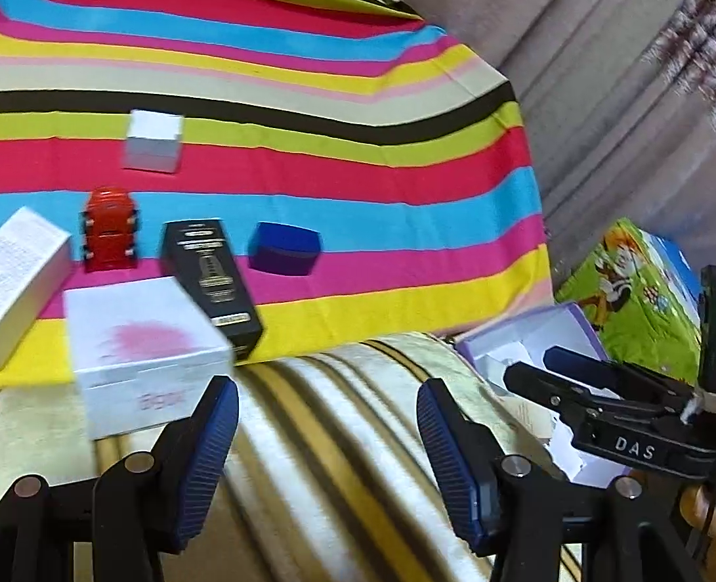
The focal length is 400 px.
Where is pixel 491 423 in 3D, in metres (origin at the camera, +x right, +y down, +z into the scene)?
(0.078, 0.076, 0.217)

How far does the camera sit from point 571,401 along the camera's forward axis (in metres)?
0.183

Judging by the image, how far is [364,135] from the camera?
50.0 cm

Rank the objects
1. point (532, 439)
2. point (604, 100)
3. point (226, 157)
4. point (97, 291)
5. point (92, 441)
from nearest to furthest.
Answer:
point (92, 441) < point (97, 291) < point (532, 439) < point (226, 157) < point (604, 100)

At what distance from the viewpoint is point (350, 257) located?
34.6cm

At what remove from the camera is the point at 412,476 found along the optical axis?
0.163 meters

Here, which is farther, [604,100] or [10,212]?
[604,100]

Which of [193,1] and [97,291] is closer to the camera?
[97,291]

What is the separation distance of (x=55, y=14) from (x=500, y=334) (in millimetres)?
703

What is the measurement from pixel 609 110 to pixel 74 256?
3.982 feet

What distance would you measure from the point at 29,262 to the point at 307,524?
185 mm

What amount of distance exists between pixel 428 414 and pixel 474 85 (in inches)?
23.65

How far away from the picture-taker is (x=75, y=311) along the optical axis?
157 mm

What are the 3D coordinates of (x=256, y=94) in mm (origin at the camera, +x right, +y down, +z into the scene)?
(-119, -238, 437)

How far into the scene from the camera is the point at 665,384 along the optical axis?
20.6 cm

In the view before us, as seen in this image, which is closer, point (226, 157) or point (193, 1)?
point (226, 157)

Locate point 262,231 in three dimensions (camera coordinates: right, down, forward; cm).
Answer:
(-6.6, -4.1, 27.2)

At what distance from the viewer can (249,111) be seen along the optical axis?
40.7 cm

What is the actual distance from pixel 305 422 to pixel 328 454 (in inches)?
0.81

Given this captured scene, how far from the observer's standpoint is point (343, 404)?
0.635 ft

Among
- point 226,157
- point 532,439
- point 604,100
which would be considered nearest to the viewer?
point 532,439

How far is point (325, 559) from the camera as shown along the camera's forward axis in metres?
0.117

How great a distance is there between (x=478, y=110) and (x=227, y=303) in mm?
500
